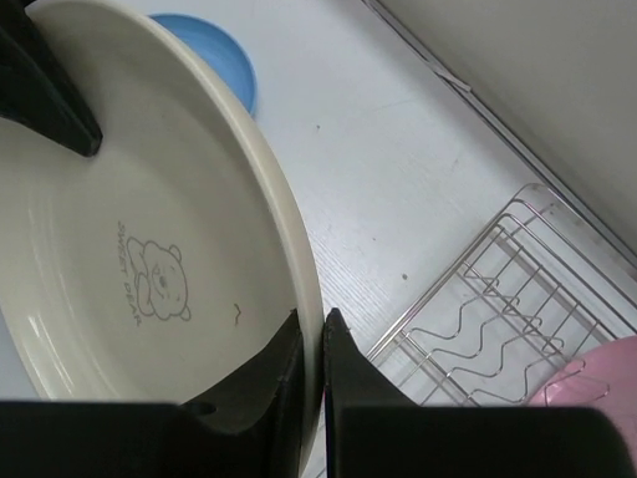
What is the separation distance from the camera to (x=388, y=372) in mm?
521

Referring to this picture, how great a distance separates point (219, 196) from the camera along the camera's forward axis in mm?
168

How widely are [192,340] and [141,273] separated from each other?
0.117 ft

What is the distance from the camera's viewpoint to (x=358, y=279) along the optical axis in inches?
21.54

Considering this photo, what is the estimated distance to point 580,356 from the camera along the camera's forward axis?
1.712ft

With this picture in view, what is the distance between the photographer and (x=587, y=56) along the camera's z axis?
1.569ft

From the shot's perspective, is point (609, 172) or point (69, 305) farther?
point (609, 172)

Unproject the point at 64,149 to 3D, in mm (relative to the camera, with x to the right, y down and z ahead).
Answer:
(-109, -38, 214)

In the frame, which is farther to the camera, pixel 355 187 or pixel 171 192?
pixel 355 187

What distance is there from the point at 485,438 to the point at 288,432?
64 millimetres

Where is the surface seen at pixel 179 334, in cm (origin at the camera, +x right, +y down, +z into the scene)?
(-5.6, 3.8, 19.7)

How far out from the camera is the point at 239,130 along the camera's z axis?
13.0cm

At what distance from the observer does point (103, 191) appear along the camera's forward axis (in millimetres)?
207

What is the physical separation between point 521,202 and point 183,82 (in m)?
0.519

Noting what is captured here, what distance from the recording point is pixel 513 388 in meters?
0.521

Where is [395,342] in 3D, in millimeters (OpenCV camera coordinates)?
(84, 115, 530)

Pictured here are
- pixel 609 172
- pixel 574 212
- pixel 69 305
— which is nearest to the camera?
pixel 69 305

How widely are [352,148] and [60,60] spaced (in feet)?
1.403

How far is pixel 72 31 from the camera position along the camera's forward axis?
0.569 ft

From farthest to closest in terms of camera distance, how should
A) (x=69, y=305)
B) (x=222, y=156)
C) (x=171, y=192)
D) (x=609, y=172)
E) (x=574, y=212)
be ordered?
1. (x=574, y=212)
2. (x=609, y=172)
3. (x=69, y=305)
4. (x=171, y=192)
5. (x=222, y=156)

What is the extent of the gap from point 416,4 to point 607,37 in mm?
249

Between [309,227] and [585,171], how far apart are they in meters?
0.337
